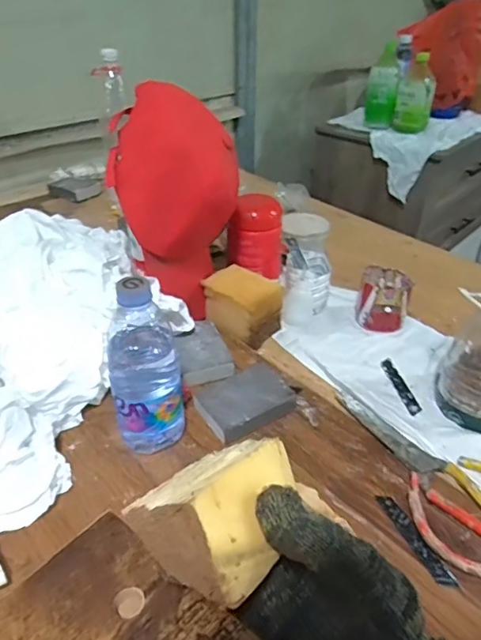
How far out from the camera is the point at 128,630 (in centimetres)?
25.8

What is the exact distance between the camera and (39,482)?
1.654 ft

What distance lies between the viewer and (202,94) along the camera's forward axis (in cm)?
138.8

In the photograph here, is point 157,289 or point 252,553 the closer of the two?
point 252,553

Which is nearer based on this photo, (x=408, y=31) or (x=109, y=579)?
(x=109, y=579)

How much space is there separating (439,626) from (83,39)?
50.77 inches

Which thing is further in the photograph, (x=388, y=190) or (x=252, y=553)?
(x=388, y=190)

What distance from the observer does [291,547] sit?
23.6cm

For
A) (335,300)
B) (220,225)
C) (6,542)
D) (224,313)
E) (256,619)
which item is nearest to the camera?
(256,619)

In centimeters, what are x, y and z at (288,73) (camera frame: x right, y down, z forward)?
(14.8, -76.4, 159.1)

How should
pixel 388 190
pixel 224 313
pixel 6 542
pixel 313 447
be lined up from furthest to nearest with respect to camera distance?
pixel 388 190
pixel 224 313
pixel 313 447
pixel 6 542

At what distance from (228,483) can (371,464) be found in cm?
34.6

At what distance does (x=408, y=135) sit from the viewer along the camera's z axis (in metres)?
1.445

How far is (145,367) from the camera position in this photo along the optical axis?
0.500 meters

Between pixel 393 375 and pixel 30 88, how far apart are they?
102.4 cm

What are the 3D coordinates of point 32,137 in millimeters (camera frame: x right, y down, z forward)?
(-482, -422, 1187)

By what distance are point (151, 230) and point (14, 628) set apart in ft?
1.378

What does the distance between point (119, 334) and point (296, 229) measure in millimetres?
435

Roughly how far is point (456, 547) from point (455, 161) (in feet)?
3.909

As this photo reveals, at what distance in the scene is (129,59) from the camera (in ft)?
4.069

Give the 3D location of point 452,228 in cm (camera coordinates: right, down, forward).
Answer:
(67.8, -29.2, 163.7)

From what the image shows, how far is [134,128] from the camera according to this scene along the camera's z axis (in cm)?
56.4

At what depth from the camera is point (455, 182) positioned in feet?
4.943
